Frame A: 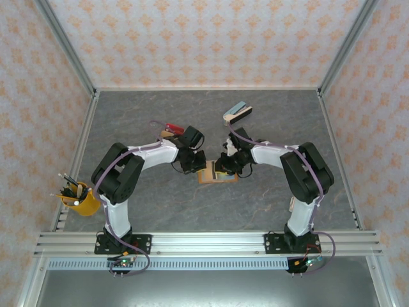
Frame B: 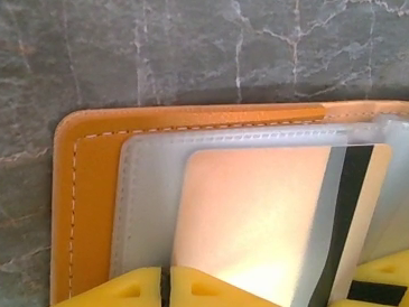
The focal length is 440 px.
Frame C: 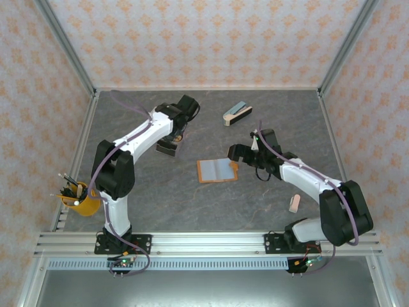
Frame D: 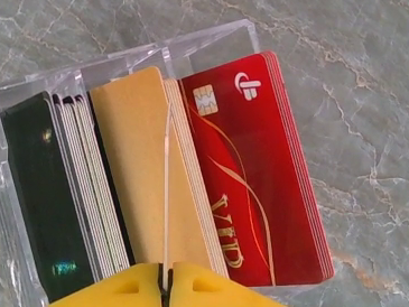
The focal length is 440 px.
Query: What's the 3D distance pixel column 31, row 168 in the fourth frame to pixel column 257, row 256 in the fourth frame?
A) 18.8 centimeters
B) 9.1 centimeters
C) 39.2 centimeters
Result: B
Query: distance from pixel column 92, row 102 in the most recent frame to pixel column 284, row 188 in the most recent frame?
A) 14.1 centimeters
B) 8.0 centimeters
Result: B
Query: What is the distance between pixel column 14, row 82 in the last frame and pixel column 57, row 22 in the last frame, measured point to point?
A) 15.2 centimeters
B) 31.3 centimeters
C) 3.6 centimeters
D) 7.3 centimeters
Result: C
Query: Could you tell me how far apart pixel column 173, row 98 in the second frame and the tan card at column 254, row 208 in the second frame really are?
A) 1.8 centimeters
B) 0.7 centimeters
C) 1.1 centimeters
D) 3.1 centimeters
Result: D
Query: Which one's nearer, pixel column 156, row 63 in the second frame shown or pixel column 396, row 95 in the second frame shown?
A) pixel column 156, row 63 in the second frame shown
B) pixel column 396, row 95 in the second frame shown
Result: A
